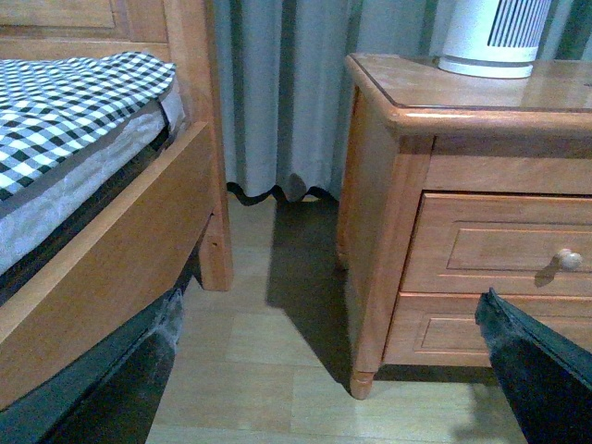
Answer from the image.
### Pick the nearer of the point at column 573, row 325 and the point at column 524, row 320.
the point at column 524, row 320

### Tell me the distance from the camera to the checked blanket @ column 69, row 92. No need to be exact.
approx. 15 inches

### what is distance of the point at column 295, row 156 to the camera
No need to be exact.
approx. 42 inches

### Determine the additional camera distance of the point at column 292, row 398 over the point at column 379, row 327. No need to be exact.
approx. 4 inches

